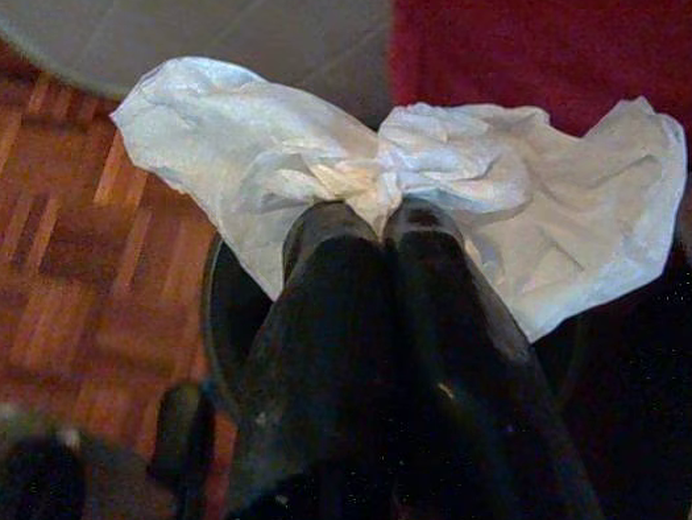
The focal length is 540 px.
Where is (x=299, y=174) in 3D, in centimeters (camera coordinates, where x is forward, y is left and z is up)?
(9.7, 0.8, 1.6)

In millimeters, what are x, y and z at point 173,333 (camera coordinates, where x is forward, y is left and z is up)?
(704, 225, -95)

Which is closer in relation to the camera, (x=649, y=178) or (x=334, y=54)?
(x=649, y=178)

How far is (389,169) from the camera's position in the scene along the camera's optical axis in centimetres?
9.8

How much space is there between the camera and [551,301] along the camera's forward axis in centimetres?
10.6

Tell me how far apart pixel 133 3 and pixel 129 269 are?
13.56 inches

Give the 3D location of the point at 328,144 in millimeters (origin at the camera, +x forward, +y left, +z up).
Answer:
(101, 3, 22)

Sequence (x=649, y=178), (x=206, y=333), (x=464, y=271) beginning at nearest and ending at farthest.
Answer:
(x=464, y=271) → (x=649, y=178) → (x=206, y=333)

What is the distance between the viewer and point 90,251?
750mm

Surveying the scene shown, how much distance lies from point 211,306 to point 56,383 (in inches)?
17.14

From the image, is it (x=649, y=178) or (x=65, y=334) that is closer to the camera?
(x=649, y=178)

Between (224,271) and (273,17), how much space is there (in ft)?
0.880

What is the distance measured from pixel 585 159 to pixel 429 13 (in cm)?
17.2

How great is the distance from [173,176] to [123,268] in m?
0.680

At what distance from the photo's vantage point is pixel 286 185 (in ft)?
0.317

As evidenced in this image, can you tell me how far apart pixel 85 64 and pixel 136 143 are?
0.712 m

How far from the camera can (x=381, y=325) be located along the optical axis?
62 mm

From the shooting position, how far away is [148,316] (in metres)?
0.715

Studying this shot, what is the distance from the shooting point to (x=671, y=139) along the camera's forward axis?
0.329ft

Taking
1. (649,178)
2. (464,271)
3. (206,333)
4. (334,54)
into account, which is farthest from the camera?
(334,54)

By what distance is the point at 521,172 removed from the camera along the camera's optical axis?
0.353 feet

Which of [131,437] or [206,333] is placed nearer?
[206,333]

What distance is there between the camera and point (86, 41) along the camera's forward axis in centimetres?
65.0
